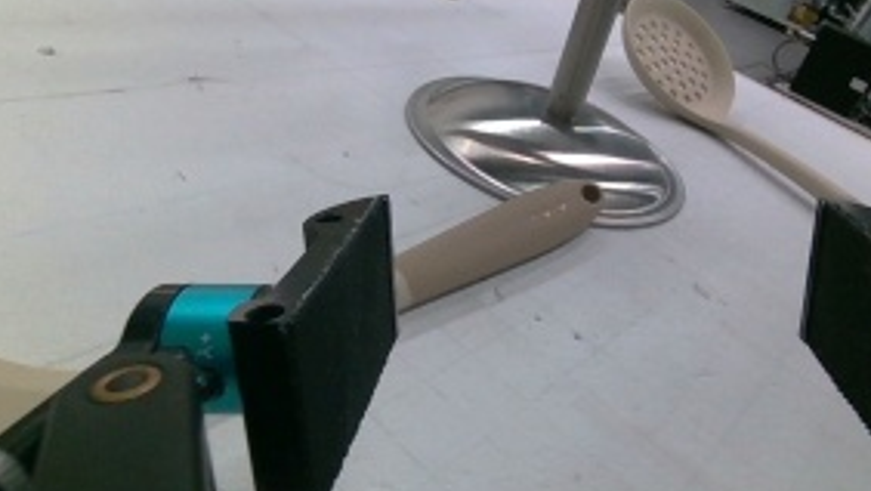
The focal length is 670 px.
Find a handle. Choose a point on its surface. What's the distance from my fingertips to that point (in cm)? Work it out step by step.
Where the fingertips would meet: pixel (599, 249), depth: about 11.2 cm
Handle: pixel (545, 217), depth: about 25.6 cm
Forward = object depth - fingertip depth = 25.6 - 11.2 = 14.4 cm
Right of the fingertips: about -0.7 cm
Down from the fingertips: about -0.4 cm
Total distance = sqrt(forward^2 + right^2 + down^2) = sqrt(14.4^2 + (-0.7)^2 + (-0.4)^2) = 14.4 cm
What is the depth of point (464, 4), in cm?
52.9
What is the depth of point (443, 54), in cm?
41.6
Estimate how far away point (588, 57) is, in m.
0.320
